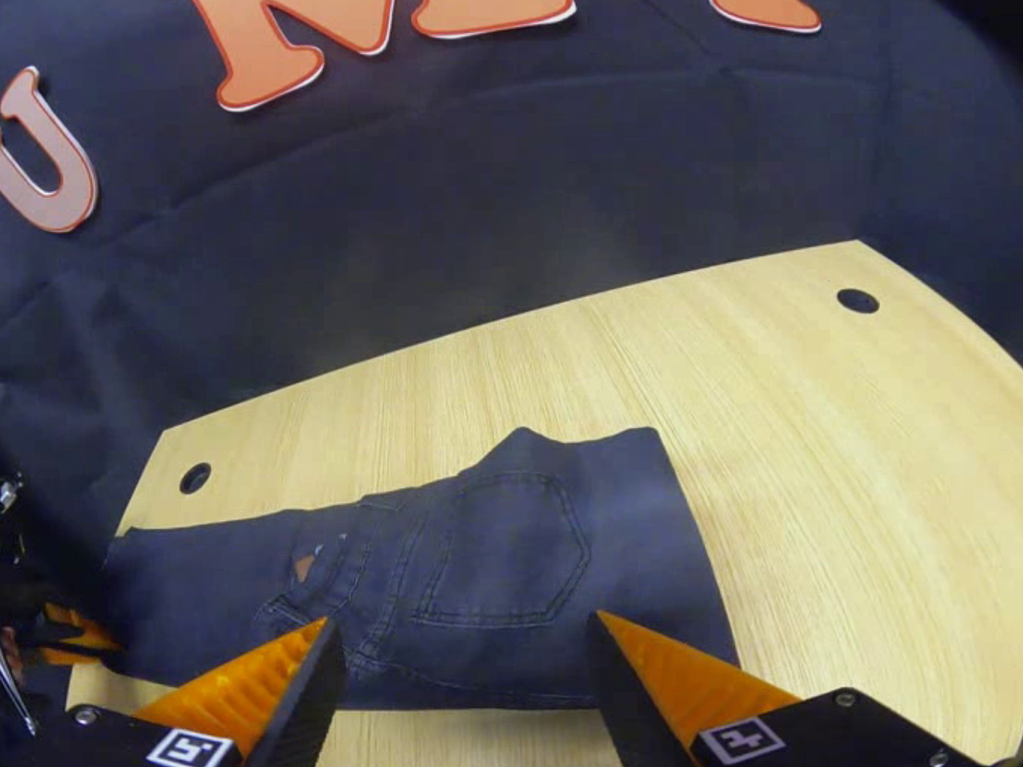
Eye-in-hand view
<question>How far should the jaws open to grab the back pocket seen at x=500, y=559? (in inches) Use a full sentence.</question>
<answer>The span of the back pocket seen at x=500, y=559 from edge to edge is 4.5 in.</answer>
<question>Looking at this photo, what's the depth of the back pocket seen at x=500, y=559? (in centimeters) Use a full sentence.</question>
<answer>The back pocket seen at x=500, y=559 sits 28.3 cm from the camera.</answer>
